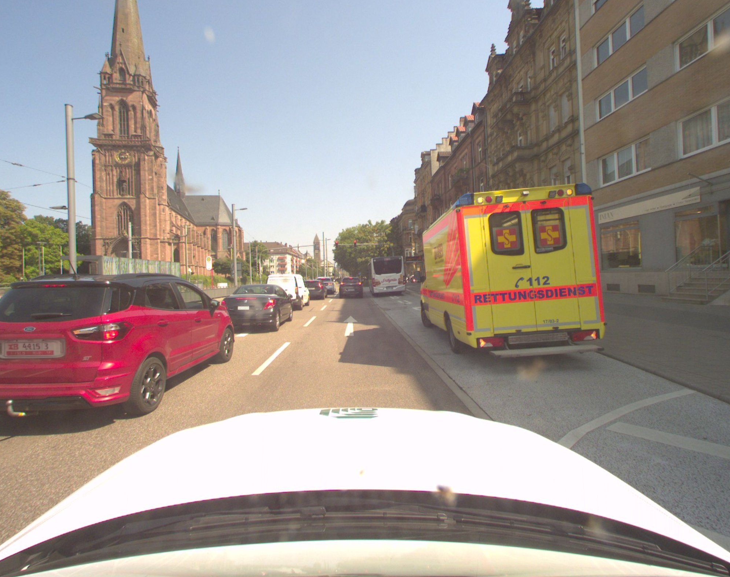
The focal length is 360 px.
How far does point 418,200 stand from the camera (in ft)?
219

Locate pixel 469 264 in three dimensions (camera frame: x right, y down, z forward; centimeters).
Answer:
(162, -37, 570)

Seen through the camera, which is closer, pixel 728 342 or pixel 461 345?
pixel 461 345

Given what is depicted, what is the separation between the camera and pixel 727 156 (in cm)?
1296

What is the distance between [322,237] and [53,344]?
6291 cm

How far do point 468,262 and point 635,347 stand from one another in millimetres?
3458

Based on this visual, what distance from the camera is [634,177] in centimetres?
1696

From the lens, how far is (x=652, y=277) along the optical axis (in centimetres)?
1631

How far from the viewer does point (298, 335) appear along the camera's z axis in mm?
9573

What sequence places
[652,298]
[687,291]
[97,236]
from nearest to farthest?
[687,291] → [652,298] → [97,236]

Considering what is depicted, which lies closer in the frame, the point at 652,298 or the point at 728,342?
the point at 728,342

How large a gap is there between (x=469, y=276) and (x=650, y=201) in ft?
50.5

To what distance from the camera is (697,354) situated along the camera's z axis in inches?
231

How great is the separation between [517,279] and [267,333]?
22.4 ft

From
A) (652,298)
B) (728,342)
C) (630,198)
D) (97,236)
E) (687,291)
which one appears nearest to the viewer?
(728,342)

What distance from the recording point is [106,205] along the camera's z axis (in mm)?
73246

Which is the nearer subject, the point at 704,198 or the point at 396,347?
the point at 396,347

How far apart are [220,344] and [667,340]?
8.20 meters

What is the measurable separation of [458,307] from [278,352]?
378cm

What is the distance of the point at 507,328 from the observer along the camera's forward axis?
224 inches

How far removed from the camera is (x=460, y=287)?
5821 mm

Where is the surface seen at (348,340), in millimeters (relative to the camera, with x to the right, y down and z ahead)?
(-444, 1244, 8832)

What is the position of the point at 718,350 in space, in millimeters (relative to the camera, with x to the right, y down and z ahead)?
(5695, 983, 6186)
